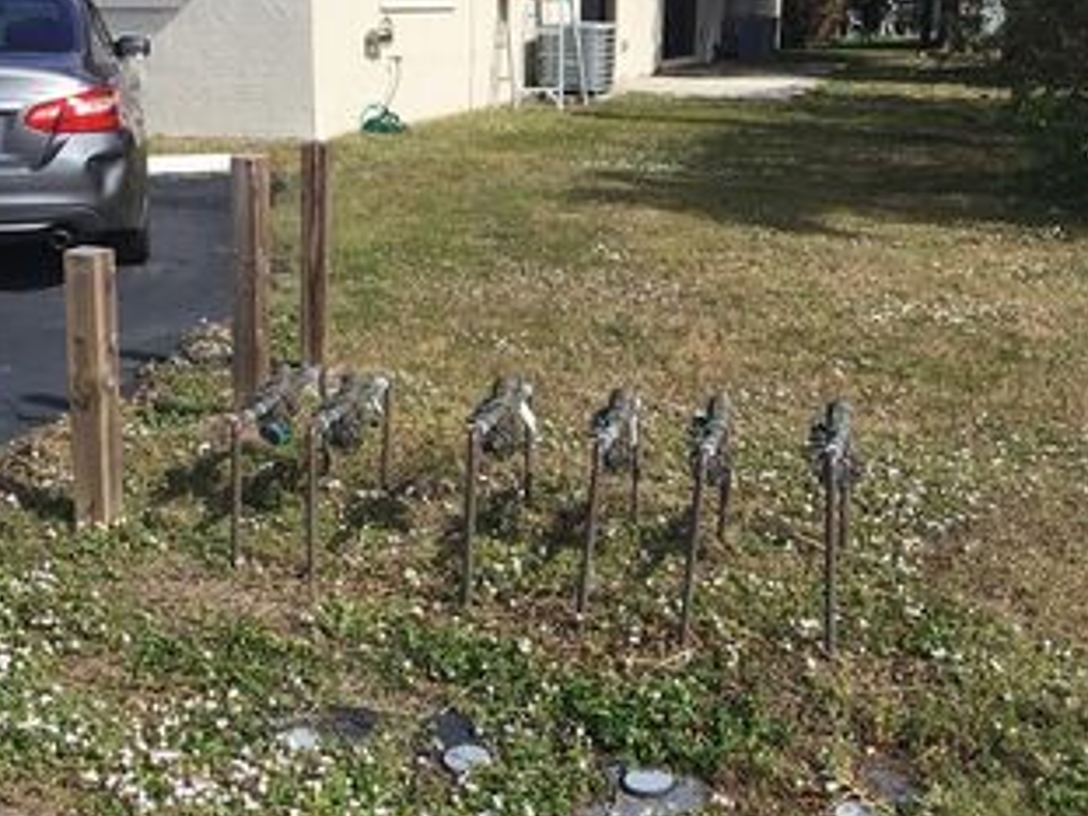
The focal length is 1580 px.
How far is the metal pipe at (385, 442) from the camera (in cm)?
465.2
